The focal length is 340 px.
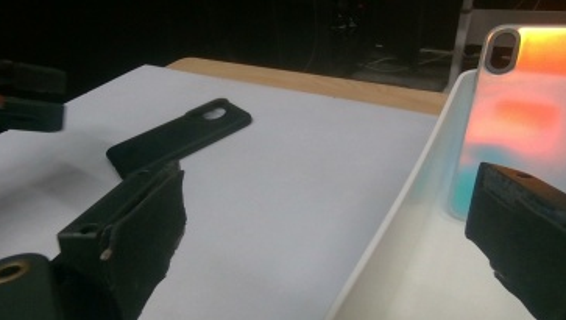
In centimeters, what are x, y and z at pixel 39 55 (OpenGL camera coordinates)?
(-72.5, 31.2, -102.0)

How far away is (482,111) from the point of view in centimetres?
24.8

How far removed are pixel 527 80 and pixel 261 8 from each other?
1432 millimetres

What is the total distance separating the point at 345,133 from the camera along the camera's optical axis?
38.1 centimetres

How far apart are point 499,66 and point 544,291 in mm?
224

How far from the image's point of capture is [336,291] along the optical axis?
0.231 metres

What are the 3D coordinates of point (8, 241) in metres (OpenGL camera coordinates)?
(-0.249, -0.074, -0.311)

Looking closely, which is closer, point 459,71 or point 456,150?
point 456,150

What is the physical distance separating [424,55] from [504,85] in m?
2.038

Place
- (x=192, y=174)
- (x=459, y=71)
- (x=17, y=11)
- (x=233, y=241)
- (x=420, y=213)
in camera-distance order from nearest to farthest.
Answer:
(x=420, y=213)
(x=233, y=241)
(x=192, y=174)
(x=17, y=11)
(x=459, y=71)

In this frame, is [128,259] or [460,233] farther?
[460,233]

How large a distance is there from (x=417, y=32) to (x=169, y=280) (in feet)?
5.464

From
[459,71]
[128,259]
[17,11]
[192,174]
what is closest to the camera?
[128,259]

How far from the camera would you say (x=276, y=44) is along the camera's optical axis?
5.200 feet

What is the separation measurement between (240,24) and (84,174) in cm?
135.3

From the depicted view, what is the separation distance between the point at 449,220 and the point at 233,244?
173 millimetres

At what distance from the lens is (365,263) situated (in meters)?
0.135

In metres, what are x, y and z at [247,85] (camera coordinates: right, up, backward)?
(-0.054, 0.113, -0.514)

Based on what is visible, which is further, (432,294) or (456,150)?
(456,150)

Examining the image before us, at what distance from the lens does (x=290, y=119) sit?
1.371 feet

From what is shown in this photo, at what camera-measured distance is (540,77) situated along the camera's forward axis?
9.11 inches

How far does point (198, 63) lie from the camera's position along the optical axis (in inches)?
26.51

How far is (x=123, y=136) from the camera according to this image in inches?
17.24
